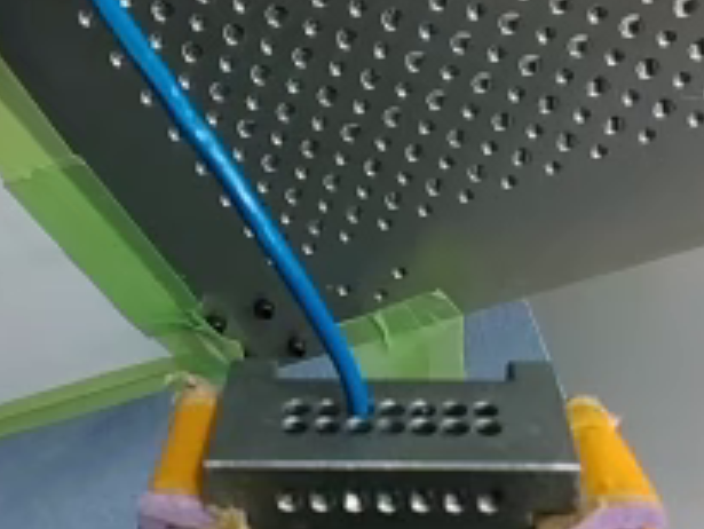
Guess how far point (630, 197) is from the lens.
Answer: Approximately 440 mm.
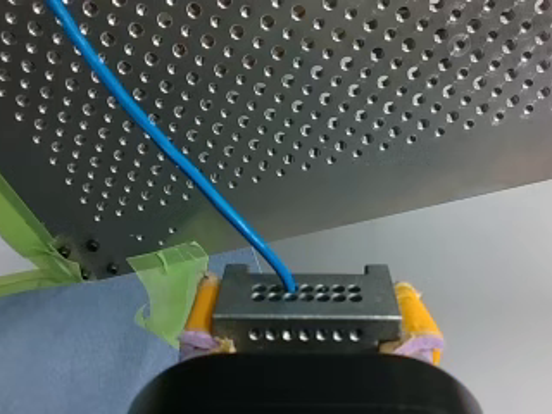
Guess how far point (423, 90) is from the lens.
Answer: Approximately 348 mm.
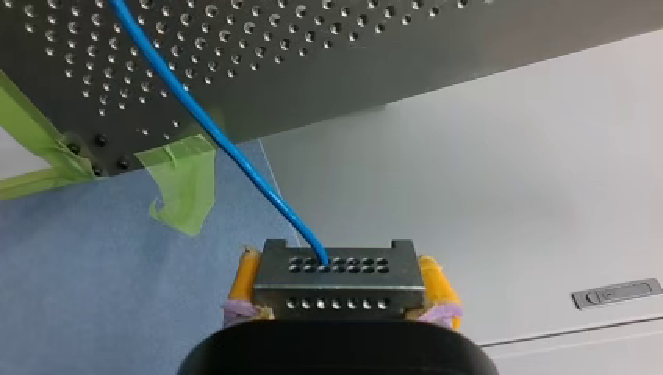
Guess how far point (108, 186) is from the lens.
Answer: Approximately 580 mm.
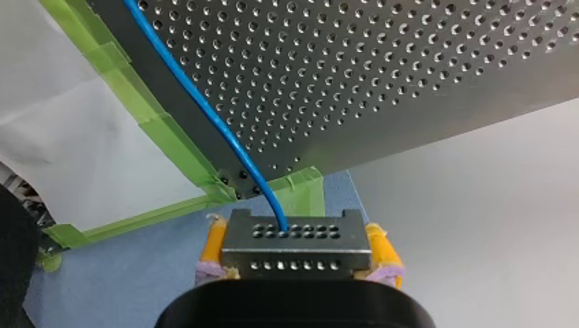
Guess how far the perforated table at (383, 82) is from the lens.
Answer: Approximately 403 mm.
